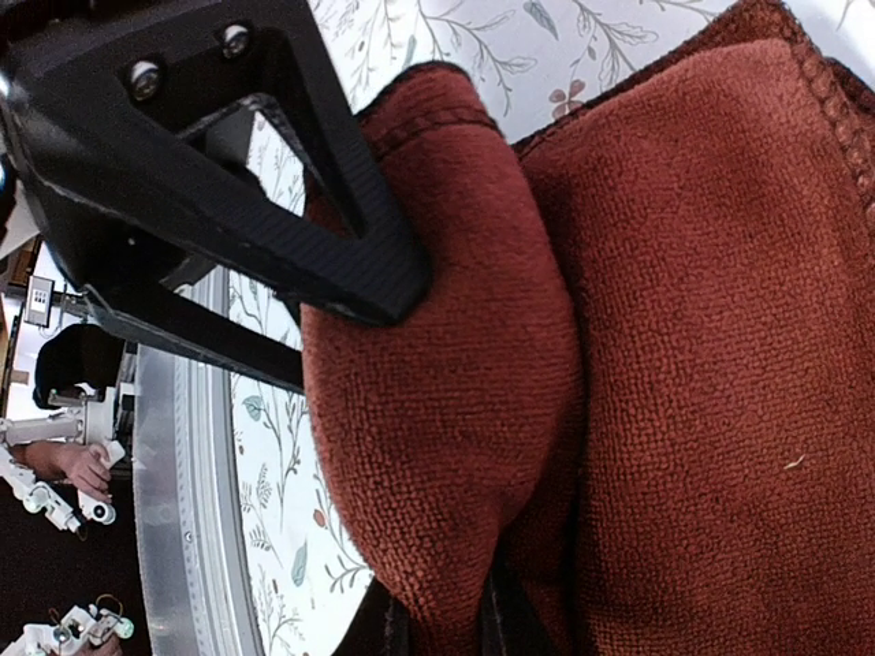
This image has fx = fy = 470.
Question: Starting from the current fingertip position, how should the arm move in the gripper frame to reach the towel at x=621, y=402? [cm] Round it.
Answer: Should be 3 cm right, 4 cm up and 0 cm forward.

